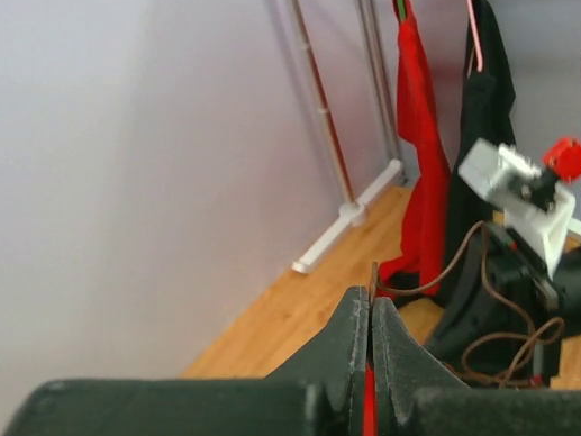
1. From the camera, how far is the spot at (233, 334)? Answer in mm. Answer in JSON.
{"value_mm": 877}
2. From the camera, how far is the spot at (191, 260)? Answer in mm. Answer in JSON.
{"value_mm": 810}
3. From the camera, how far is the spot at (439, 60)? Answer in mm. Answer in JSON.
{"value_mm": 872}
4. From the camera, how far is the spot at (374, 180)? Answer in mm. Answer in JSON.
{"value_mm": 1081}
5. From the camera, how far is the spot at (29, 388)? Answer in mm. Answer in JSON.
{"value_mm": 680}
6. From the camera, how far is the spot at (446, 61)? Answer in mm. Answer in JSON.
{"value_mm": 864}
